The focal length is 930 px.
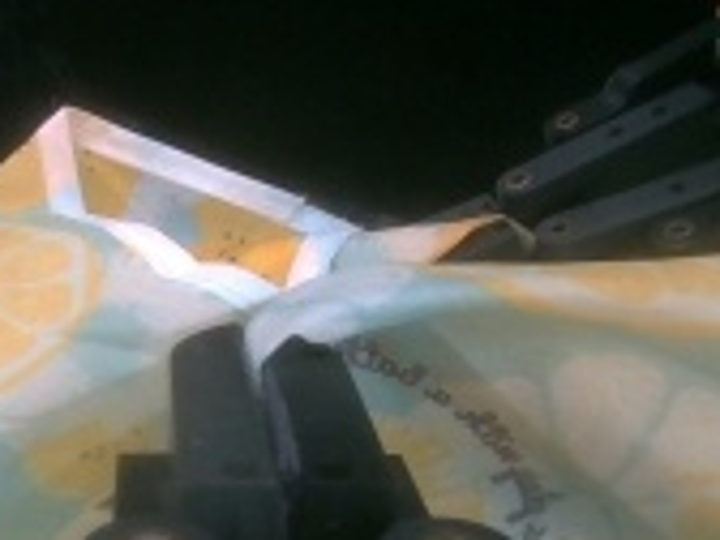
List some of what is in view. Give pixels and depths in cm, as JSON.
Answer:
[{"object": "cloth", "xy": [585, 435], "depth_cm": 13.0}]

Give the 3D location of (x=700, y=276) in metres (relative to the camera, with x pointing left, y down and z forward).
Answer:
(-0.042, 0.001, 0.130)

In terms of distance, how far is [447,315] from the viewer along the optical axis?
12.8cm

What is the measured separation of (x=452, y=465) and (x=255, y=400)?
0.048m

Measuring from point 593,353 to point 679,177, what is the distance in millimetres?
112

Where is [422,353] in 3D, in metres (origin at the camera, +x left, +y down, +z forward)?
(-0.008, 0.012, 0.132)

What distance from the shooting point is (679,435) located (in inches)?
4.91

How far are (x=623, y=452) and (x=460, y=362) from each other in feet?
0.076

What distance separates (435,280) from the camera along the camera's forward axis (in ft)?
0.427

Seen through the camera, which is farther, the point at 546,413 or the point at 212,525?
the point at 546,413

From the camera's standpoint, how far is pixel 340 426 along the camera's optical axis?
93 mm

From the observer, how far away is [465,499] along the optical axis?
137 millimetres

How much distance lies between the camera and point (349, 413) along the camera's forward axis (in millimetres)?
96

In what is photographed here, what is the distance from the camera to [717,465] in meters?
0.122

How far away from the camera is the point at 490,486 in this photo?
137mm
